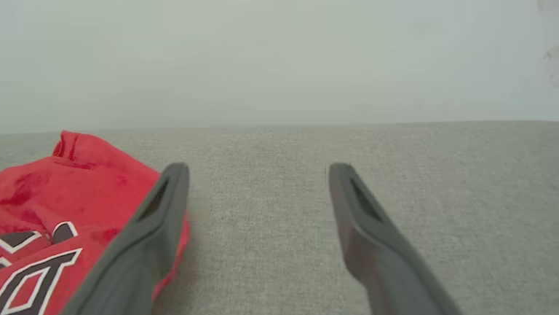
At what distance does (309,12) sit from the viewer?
53.0 centimetres

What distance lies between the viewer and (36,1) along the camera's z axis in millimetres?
537

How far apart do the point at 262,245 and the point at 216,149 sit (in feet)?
0.500

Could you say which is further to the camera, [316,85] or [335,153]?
[316,85]

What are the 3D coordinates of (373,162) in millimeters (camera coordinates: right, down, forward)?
(85, 4, 329)

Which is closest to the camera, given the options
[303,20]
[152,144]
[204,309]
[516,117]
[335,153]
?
[204,309]

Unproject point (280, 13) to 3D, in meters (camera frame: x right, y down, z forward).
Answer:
(0.001, -0.218, 0.532)

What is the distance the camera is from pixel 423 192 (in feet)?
0.940

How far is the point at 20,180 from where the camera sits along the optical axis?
0.913 ft

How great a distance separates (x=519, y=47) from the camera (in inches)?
21.31

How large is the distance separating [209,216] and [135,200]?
0.067 meters

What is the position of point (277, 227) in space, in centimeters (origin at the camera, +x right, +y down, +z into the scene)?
(-0.2, 5.0, 25.4)

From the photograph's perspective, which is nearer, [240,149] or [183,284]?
[183,284]

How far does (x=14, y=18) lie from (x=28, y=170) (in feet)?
1.419

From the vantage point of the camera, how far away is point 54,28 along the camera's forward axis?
55.7 centimetres

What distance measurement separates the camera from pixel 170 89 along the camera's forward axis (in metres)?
0.603

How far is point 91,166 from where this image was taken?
0.307 m

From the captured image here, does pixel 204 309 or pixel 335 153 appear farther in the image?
pixel 335 153

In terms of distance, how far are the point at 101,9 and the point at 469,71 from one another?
588 millimetres

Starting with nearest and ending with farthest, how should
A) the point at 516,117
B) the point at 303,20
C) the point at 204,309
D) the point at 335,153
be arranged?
the point at 204,309 < the point at 335,153 < the point at 303,20 < the point at 516,117

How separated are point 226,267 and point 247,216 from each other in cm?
4.9

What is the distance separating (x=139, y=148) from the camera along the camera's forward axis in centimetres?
37.4

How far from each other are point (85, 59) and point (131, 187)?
40.9 centimetres
